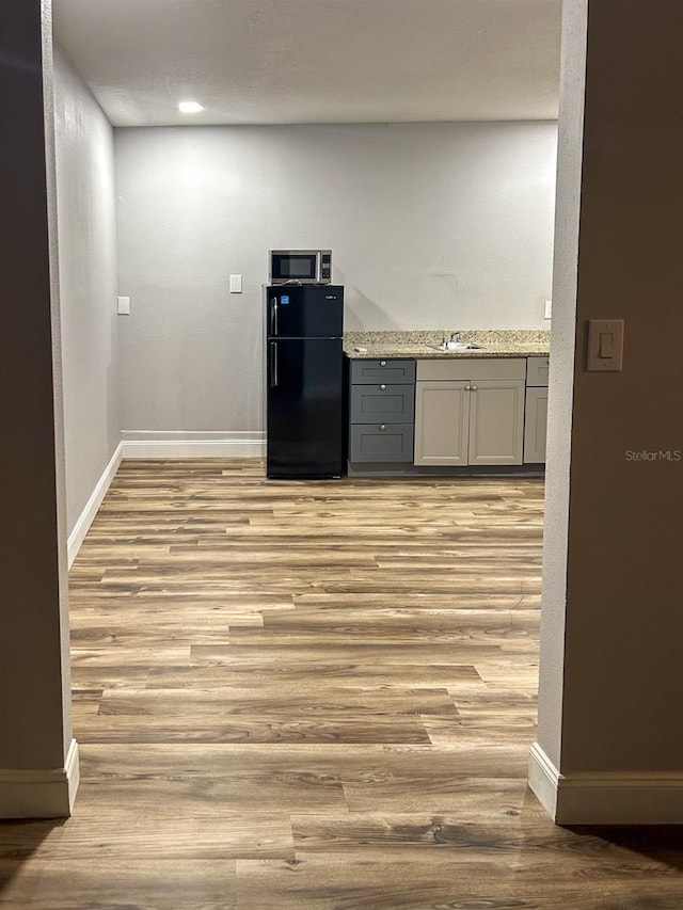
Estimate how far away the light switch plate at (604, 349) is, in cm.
226.6
